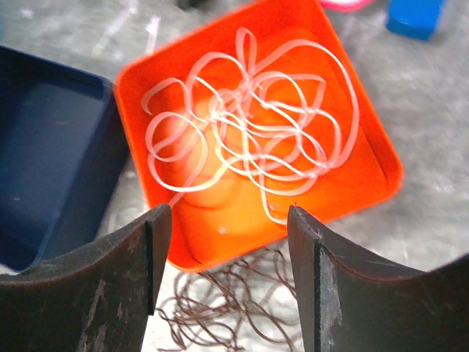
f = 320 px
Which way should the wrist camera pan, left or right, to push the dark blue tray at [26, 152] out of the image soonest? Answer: right
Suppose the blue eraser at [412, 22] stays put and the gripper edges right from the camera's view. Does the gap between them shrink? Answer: yes
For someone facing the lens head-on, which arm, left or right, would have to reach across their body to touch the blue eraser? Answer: right
